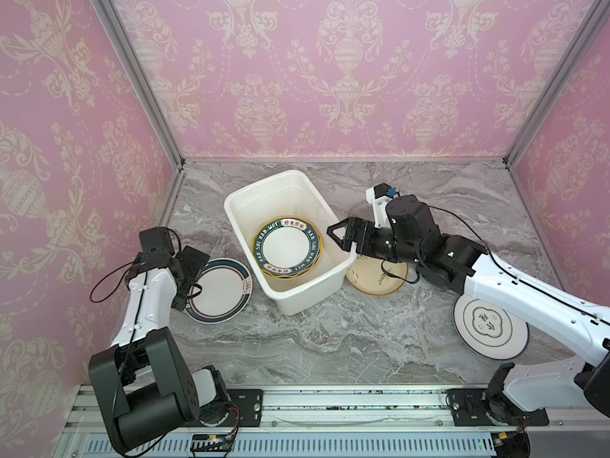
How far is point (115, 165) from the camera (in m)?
0.92
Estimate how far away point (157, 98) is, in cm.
107.5
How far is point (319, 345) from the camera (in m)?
0.84
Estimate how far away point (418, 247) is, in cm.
56.0
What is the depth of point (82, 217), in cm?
79.2
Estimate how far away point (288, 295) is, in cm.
73.8
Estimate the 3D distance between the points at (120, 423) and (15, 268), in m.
0.41
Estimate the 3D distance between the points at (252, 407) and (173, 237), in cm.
52.7
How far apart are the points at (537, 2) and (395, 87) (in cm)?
39.6
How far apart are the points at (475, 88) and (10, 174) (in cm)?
114.2
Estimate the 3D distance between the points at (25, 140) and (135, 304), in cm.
40.8
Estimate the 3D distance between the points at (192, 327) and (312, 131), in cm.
69.0
